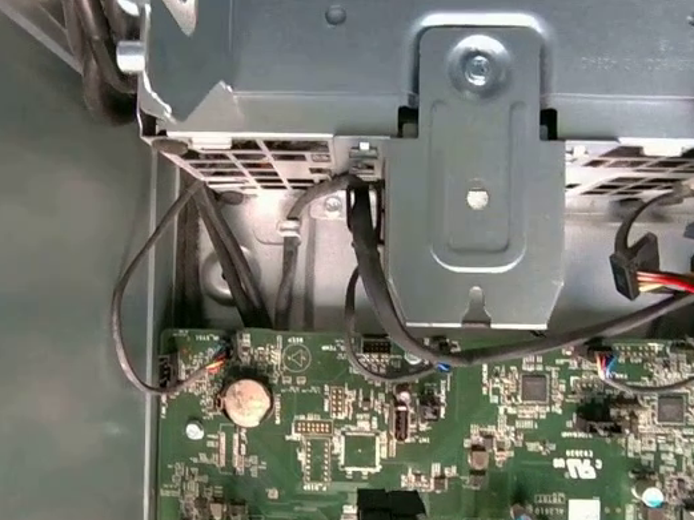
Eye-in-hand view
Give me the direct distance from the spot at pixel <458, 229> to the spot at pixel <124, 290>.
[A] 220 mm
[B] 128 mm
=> B
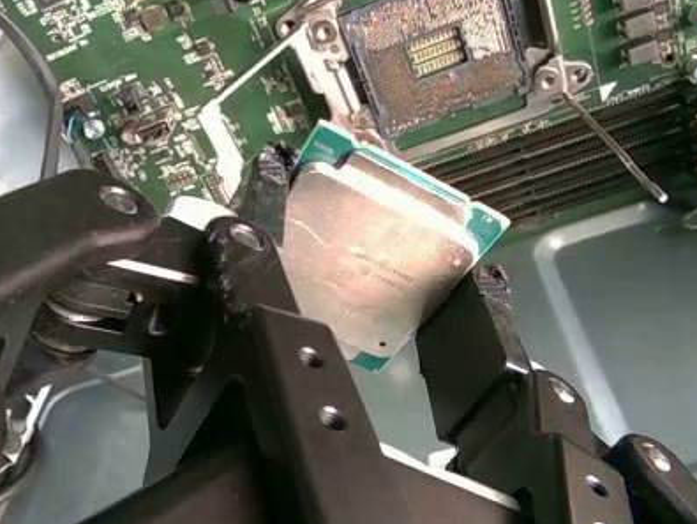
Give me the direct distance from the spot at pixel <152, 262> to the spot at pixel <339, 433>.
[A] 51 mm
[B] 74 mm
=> A
